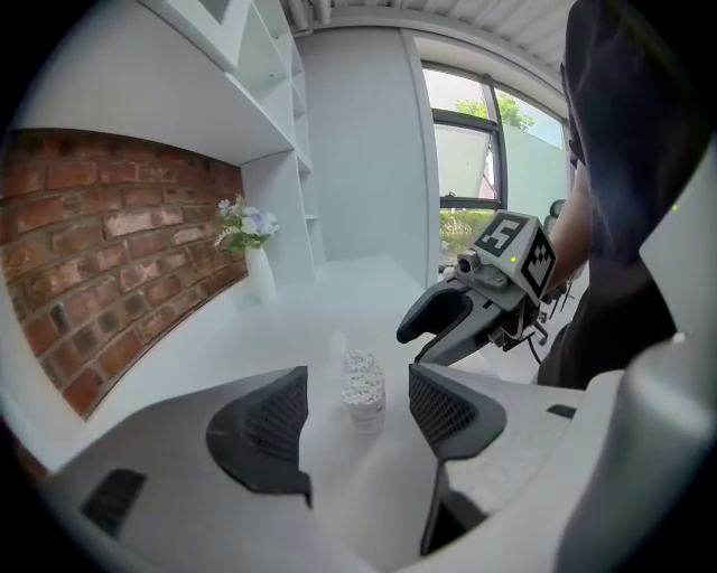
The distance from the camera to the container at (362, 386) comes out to 14.7 centimeters.
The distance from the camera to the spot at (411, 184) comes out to 109.2 centimeters.
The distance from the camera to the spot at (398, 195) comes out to 111.4 centimeters.
